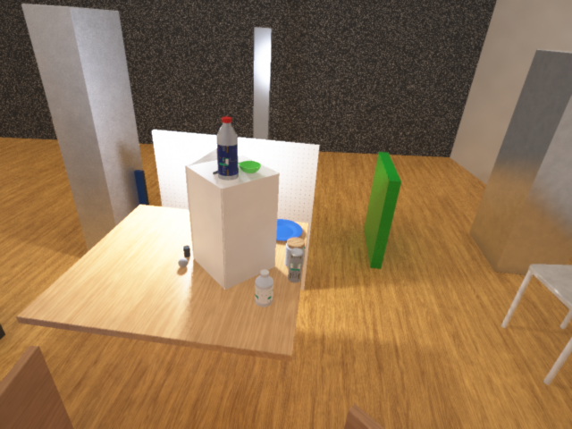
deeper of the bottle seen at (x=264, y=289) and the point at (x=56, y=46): the point at (x=56, y=46)
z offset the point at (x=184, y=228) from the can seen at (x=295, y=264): 1.2 feet
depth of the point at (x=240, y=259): 4.2 feet
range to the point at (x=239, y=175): 3.9 feet
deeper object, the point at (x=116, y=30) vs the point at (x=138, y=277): the point at (x=116, y=30)
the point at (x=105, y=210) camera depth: 7.3 feet
